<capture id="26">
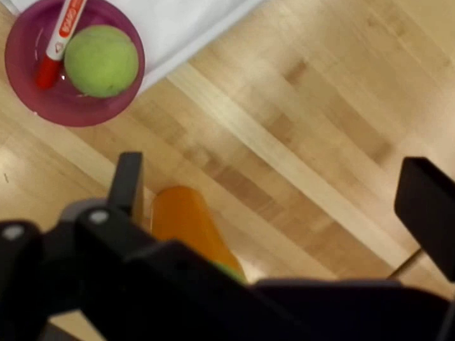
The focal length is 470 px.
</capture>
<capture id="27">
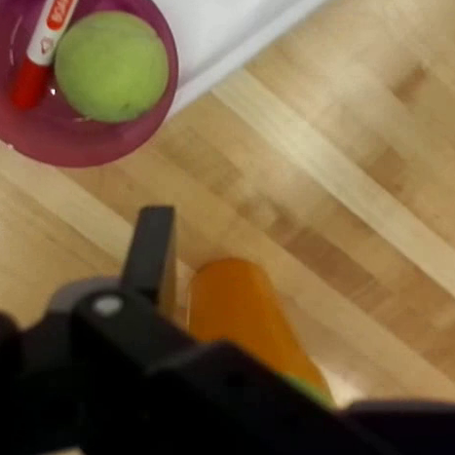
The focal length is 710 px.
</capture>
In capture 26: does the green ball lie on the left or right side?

left

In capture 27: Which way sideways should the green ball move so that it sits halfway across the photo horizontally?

right

